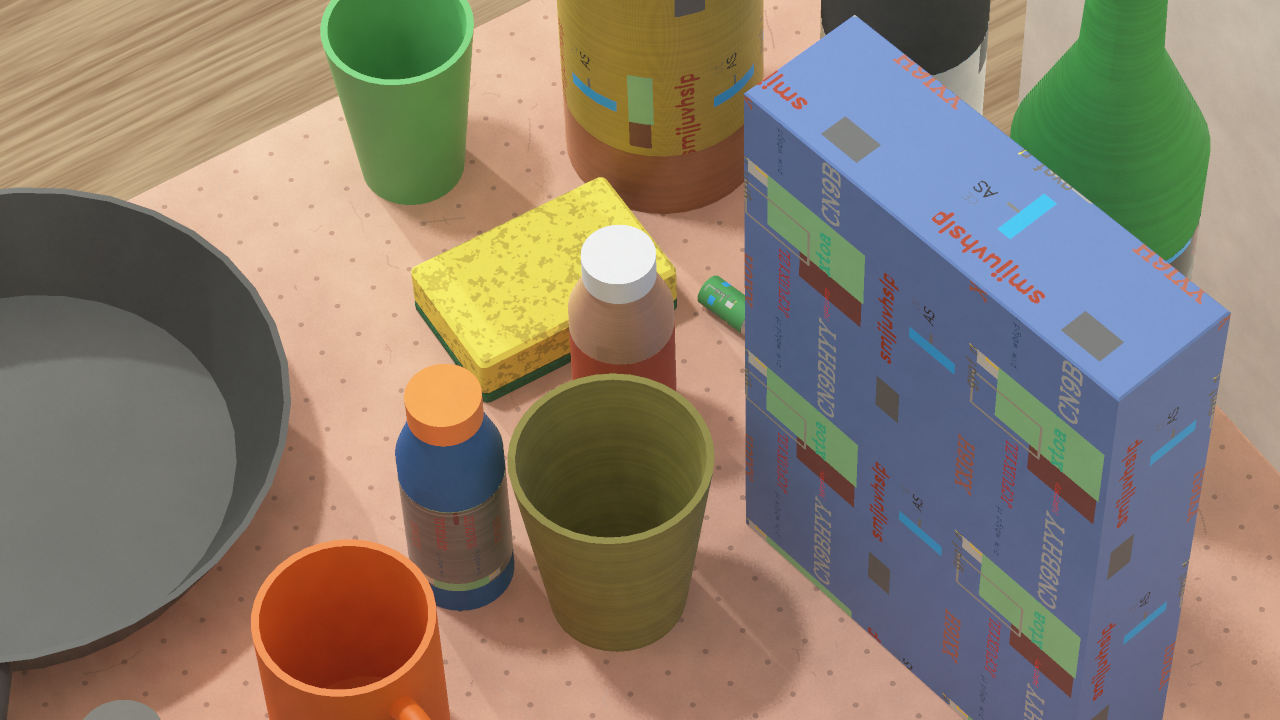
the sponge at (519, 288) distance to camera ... 1.6 meters
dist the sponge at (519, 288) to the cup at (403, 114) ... 0.1 meters
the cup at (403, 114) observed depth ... 1.6 meters
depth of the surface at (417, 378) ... 1.5 meters
